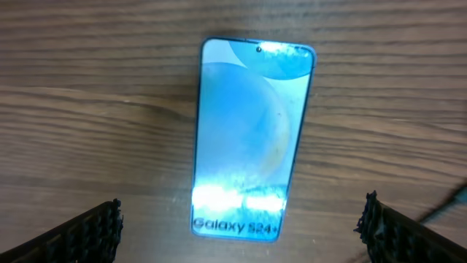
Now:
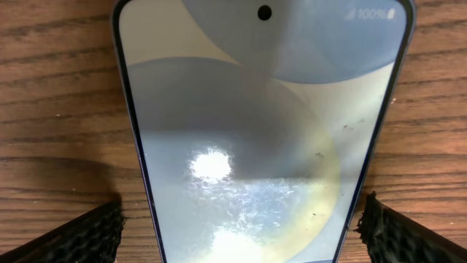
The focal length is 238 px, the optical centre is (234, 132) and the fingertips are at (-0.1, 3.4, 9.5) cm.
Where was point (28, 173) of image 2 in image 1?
[137, 113]
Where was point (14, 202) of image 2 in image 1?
[124, 129]
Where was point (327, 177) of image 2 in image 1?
[283, 128]
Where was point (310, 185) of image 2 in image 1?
[275, 132]
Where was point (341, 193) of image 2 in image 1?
[290, 138]
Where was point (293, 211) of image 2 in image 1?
[267, 147]
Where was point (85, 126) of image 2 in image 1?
[173, 91]
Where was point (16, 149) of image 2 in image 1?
[137, 98]
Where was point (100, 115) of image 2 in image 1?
[182, 86]
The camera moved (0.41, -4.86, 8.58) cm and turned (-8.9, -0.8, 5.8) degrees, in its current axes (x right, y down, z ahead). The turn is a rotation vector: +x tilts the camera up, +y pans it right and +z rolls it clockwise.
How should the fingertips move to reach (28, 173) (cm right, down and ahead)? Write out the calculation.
Same point in image 1: (137, 113)
Lens distortion: small
Corrected for the turn = (137, 113) rotated by (8.9, 0.8, -5.8) degrees = (135, 85)
Shift in x = 135 − 28 = 107 px
Pixels from centre = 135 − 234 = -99 px
Depth = (focal length × move right − pixels from centre × move ahead) / shift = (238 × 0.41 − (-99) × 8.58) / 107 = (97.58 − (-849.42)) / 107 = 947 / 107 = 8.9 cm
Right of the camera ≈ -7.8 cm
Down from the camera ≈ 1.6 cm
Offset = (right, down, depth) − fingertips = (-7.8, 1.6, 8.9) − (-0.1, 3.4, 9.5) = (-7.7, -1.8, -0.6) cm
If I closed now, would that point be between the fingertips? no
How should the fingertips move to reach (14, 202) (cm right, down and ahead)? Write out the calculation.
Same point in image 1: (124, 129)
Lens distortion: small
Corrected for the turn = (124, 129) rotated by (8.9, 0.8, -5.8) degrees = (125, 103)
Shift in x = 125 − 14 = 111 px
Pixels from centre = 125 − 234 = -109 px
Depth = (focal length × move right − pixels from centre × move ahead) / shift = (238 × 0.41 − (-109) × 8.58) / 111 = (97.58 − (-935.22)) / 111 = 1032.8 / 111 = 9.3 cm
Right of the camera = (x − centre x) × depth / focal length = (14 − 234) × 9.3 / 238 = -8.6 cm
Down from the camera = (y − centre y) × depth / focal length = (202 − 132) × 9.3 / 238 = 2.7 cm
Offset = (right, down, depth) − fingertips = (-8.6, 2.7, 9.3) − (-0.1, 3.4, 9.5) = (-8.5, -0.7, -0.2) cm
If I closed now, would that point be between the fingertips? no
